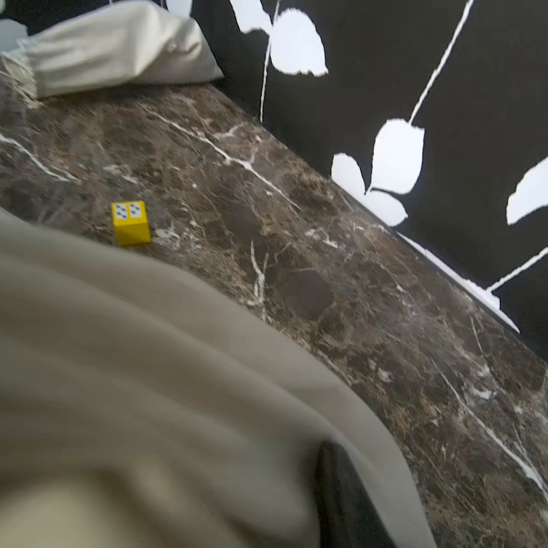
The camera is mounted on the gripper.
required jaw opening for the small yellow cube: 1.2 inches
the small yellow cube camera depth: 11.6 inches
